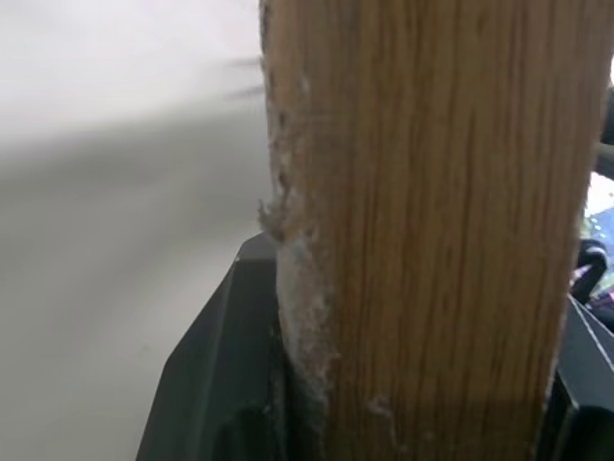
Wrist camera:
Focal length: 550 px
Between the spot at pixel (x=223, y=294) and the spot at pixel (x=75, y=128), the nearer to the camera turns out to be the spot at pixel (x=223, y=294).
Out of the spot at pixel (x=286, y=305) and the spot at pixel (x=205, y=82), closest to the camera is the spot at pixel (x=286, y=305).
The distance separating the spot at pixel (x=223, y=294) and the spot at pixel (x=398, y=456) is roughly 3 centimetres.
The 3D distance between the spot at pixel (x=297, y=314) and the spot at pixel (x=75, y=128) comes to 19 centimetres.
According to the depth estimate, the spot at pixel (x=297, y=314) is 6 centimetres from the camera.
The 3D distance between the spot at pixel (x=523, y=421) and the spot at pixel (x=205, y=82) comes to 27 centimetres.
